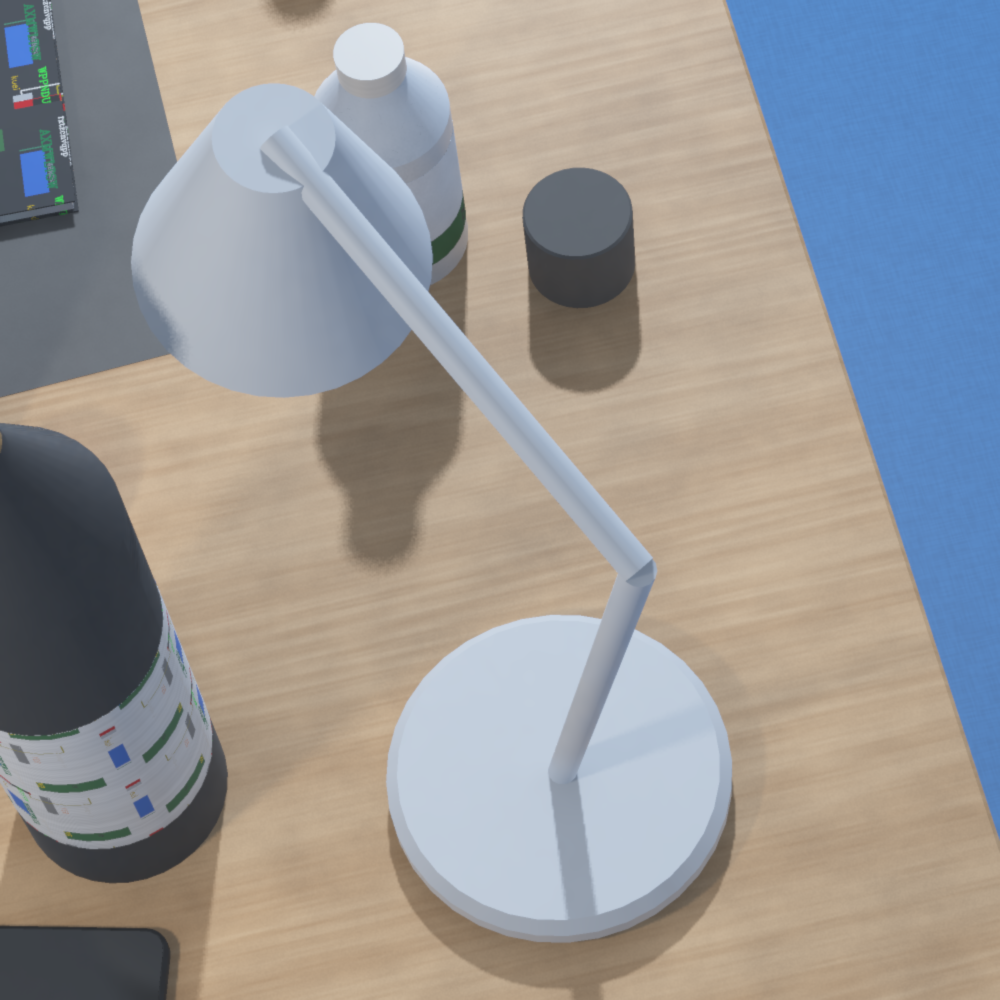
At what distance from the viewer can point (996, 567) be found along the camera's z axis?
2.20 m

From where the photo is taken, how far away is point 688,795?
1.16 m

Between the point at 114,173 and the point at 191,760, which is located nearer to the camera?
the point at 191,760

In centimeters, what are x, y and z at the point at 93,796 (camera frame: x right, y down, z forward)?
(-15.8, 11.5, 109.9)

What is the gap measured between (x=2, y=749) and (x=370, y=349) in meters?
0.22

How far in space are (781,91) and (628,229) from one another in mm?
1197

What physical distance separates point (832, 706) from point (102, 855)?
310mm

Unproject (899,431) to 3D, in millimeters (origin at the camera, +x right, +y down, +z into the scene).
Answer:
(319, -55, 2263)

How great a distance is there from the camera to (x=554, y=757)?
1145mm

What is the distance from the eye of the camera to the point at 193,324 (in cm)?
96.8

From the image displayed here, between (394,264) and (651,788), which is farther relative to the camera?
(651,788)

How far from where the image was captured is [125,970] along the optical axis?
1.15 m

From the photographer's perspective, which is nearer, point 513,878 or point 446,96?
point 513,878

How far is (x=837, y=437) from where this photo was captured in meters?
1.26

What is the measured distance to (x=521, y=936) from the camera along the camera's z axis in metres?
1.15

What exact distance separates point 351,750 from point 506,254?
0.839ft

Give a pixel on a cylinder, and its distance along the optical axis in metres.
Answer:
[579,237], 1.264 metres

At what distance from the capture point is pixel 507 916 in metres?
1.14
